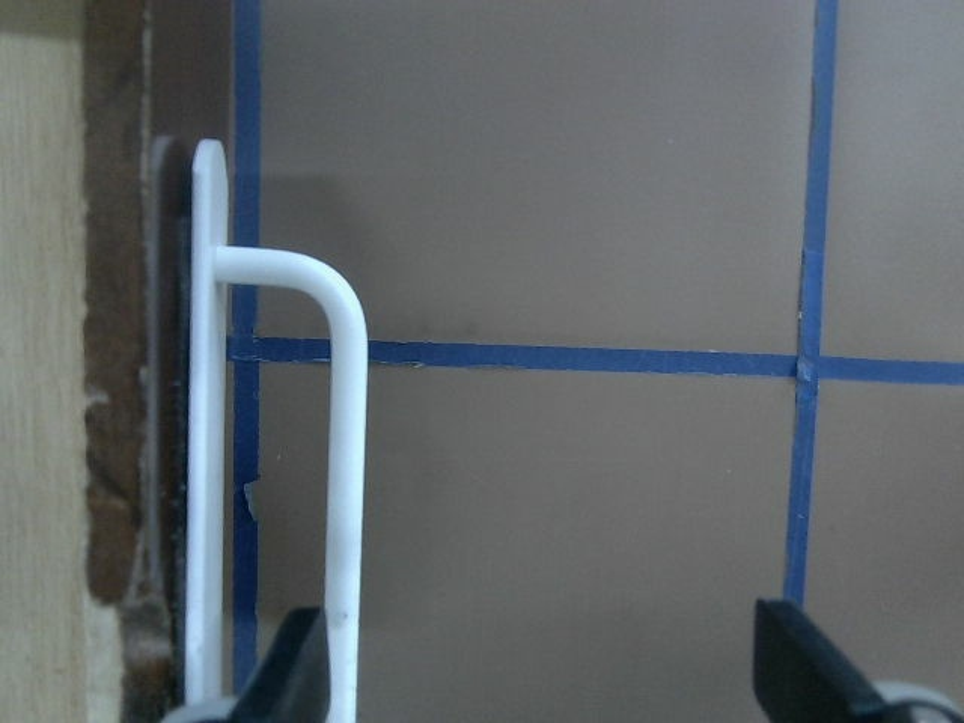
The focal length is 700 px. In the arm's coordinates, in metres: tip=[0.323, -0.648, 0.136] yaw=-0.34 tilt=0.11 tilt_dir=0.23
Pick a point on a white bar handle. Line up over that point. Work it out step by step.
White bar handle: at (342, 454)
Where the gripper would land: (483, 489)
Error right in the picture: about -0.042 m
Error up in the picture: about 0.039 m
Picture right, in the arm's axes = (cos(yaw), sin(yaw)) = (cos(-0.34), sin(-0.34)) = (0.943, -0.333)
Picture up, in the arm's axes = (-sin(yaw), cos(yaw)) = (0.333, 0.943)
Move = error right * picture right + error up * picture up = -0.042 * (0.943, -0.333) + 0.039 * (0.333, 0.943) = (-0.027, 0.051) m
Goal = tip + move = (0.323, -0.648) + (-0.027, 0.051) = (0.296, -0.597) m
Length of the move = sqrt((-0.027)^2 + 0.051^2) = 0.058 m
Lined up to begin with (within 0.02 m)? 0.058 >= 0.02, so no
